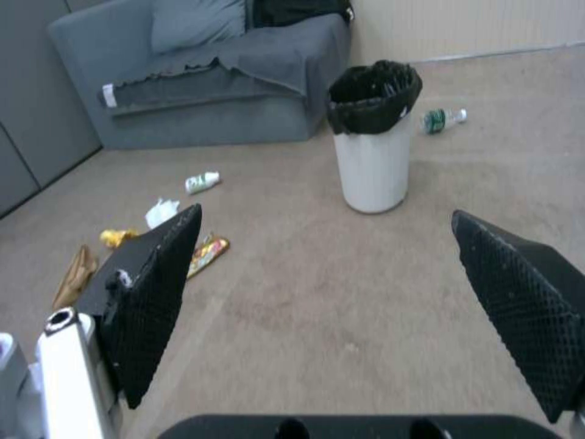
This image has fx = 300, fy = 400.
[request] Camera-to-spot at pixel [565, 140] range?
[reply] I'd say 0.904 m.
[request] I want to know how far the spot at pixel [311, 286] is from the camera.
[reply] The depth is 0.751 m.
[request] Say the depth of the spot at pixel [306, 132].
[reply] 1.296 m, roughly.
